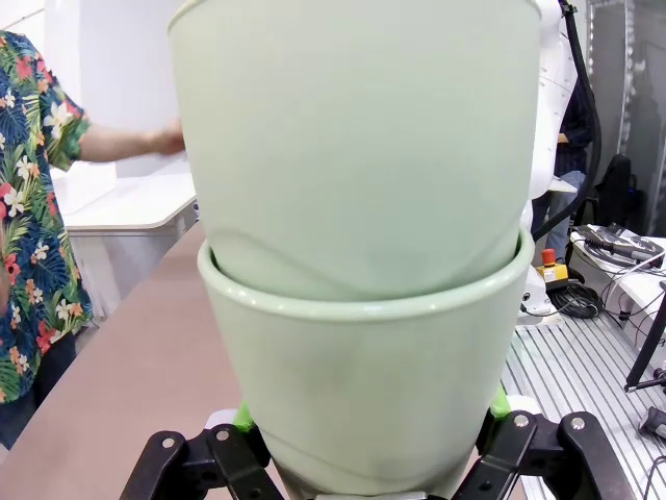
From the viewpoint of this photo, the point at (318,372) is 69 millimetres away.
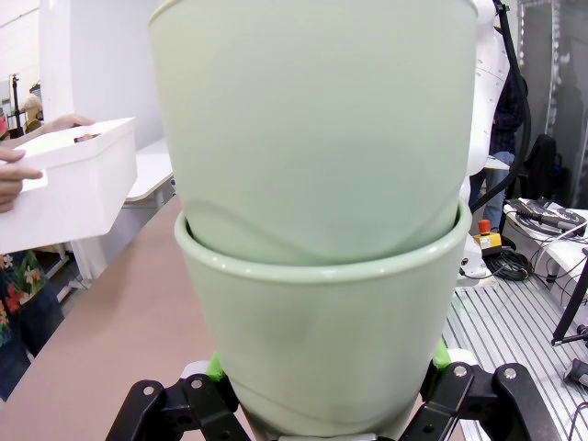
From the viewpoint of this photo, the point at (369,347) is 72 millimetres away.
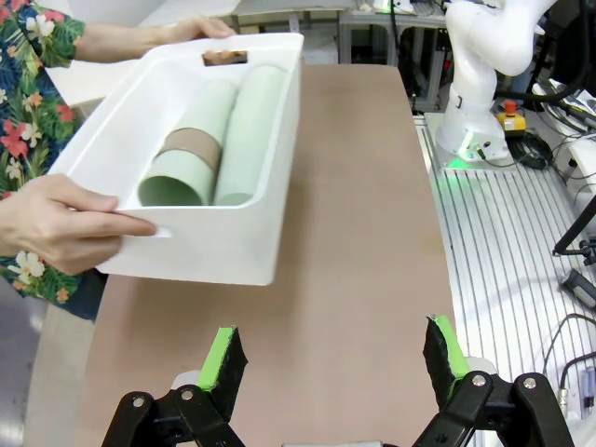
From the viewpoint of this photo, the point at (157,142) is 475 millimetres away.
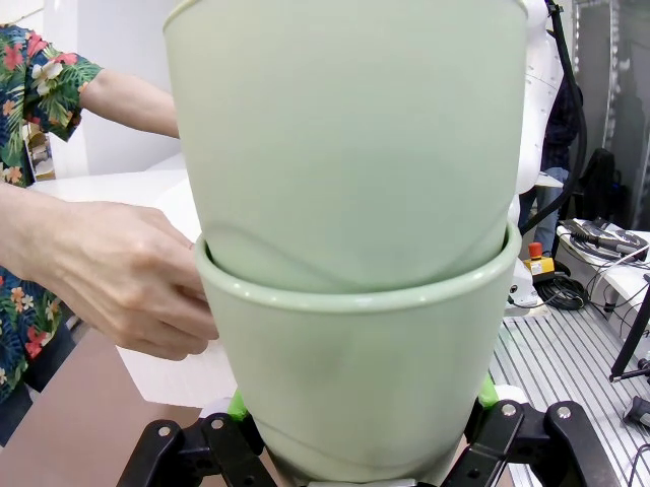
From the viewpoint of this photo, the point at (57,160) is 1543 millimetres away.
